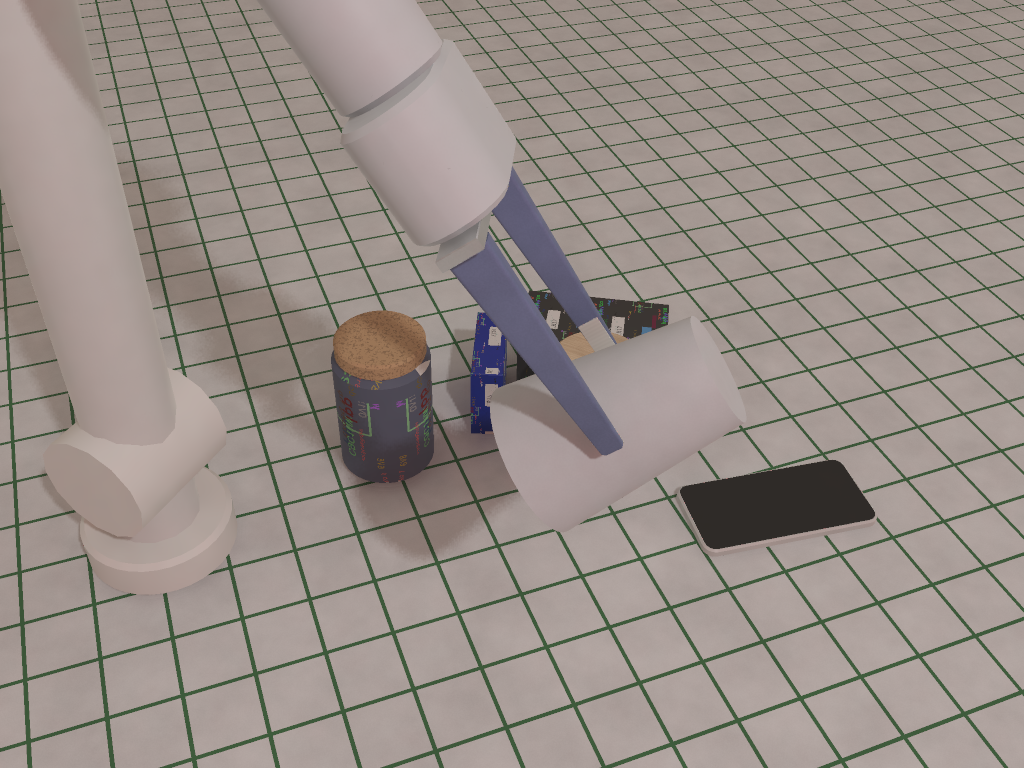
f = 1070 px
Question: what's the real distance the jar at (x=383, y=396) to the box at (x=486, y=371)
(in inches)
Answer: 4.3 inches.

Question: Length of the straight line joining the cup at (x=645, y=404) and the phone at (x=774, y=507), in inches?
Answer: 16.2 inches.

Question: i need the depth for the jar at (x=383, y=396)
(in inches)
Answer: 32.4 inches.

